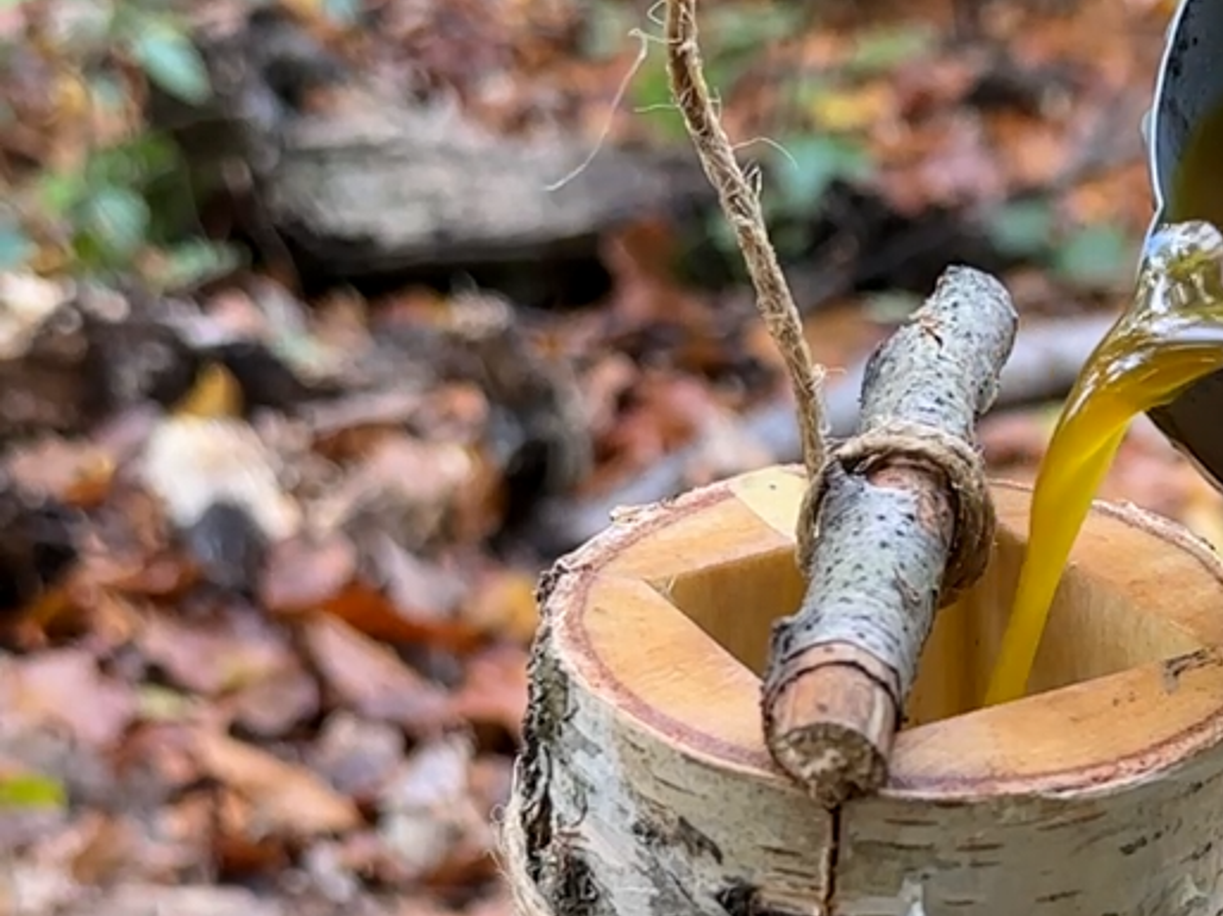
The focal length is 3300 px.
the wooden rim of log at (967, 748) to the bark-covered stick at (891, 543) straight line:
1.0 inches.
grip width for the bark-covered stick at (891, 543):
0.8 inches.
the wooden rim of log at (967, 748) depth estimate:
15.2 inches.
